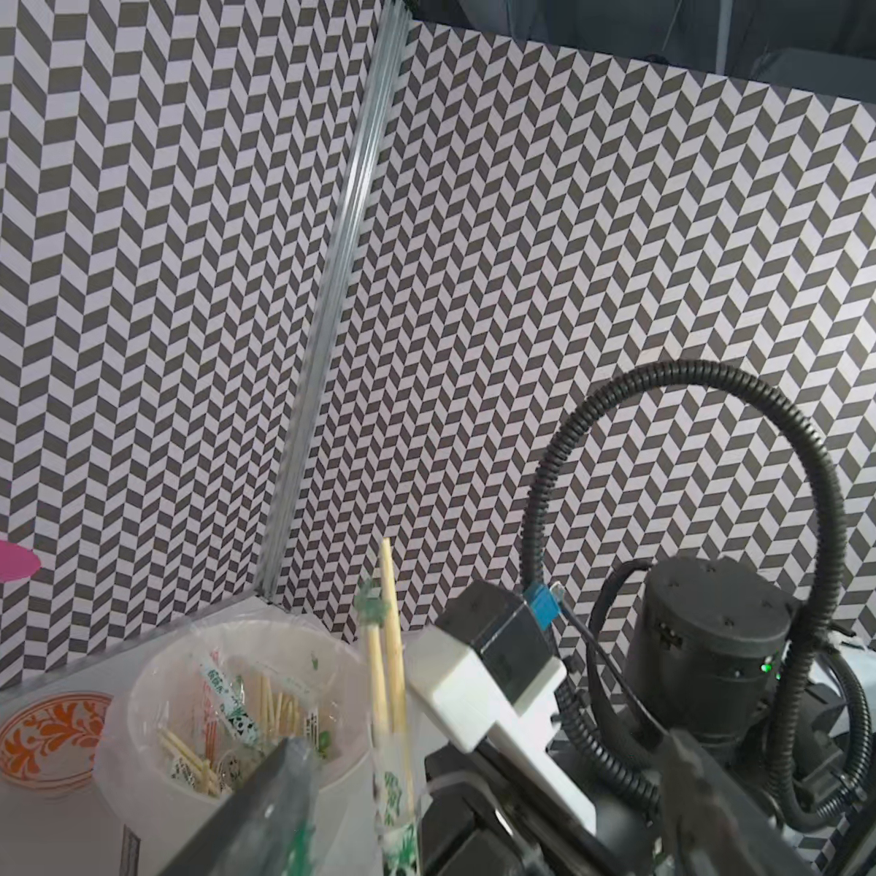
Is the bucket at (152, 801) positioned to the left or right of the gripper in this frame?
left
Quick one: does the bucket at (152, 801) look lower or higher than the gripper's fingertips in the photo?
lower
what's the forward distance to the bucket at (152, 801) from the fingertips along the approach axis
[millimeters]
130 mm
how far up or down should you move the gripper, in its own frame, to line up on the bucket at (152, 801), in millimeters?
down: 236 mm
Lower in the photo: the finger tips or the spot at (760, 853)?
the spot at (760, 853)
